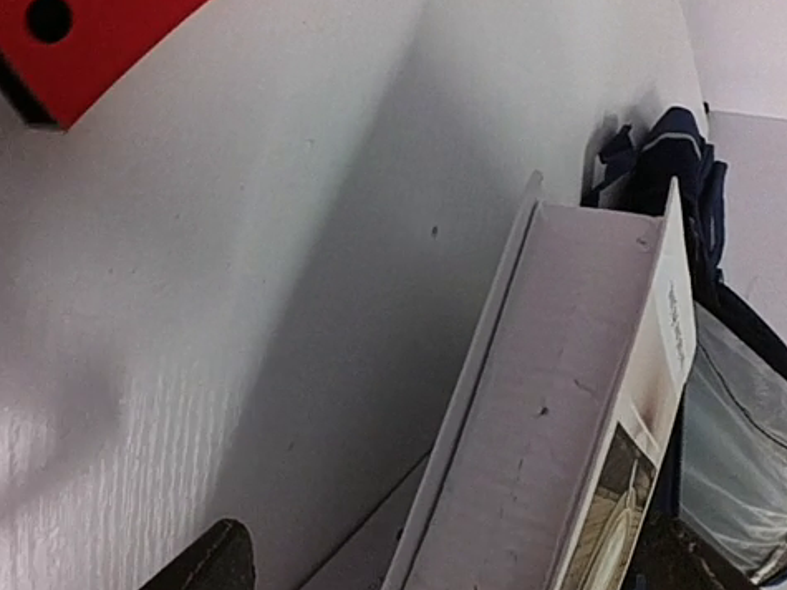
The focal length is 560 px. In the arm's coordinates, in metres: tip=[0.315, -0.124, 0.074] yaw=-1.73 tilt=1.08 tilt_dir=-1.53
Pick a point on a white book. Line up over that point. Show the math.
White book: at (506, 575)
Where the gripper would land: (207, 435)
Offset right in the image ≈ 0.027 m
Offset up in the image ≈ -0.033 m
Image right, in the arm's axes = (cos(yaw), sin(yaw)) = (cos(-1.73), sin(-1.73)) = (-0.159, -0.987)
Image up, in the arm's axes = (-sin(yaw), cos(yaw)) = (0.987, -0.159)
Move = offset right × image right + offset up × image up = 0.027 × (-0.159, -0.987) + (-0.033) × (0.987, -0.159) = (-0.037, -0.021) m
Goal = tip + move = (0.315, -0.124) + (-0.037, -0.021) = (0.278, -0.145) m
Length of the move = √((-0.037)² + (-0.021)²) = 0.043 m
Lined up before the move (within 0.02 m)? 0.043 ≥ 0.02, so no
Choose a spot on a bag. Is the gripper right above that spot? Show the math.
Bag: at (766, 479)
Where the gripper would land: (207, 435)
Offset right in the image ≈ 0.284 m
Offset up in the image ≈ -0.161 m
Image right, in the arm's axes = (cos(yaw), sin(yaw)) = (cos(-1.73), sin(-1.73)) = (-0.159, -0.987)
Image up, in the arm's axes = (-sin(yaw), cos(yaw)) = (0.987, -0.159)
Move = offset right × image right + offset up × image up = 0.284 × (-0.159, -0.987) + (-0.161) × (0.987, -0.159) = (-0.204, -0.255) m
Goal = tip + move = (0.315, -0.124) + (-0.204, -0.255) = (0.111, -0.379) m
Length of the move = √((-0.204)² + (-0.255)²) = 0.327 m
Lined up (within 0.02 m)? 0.327 ≥ 0.02, so no
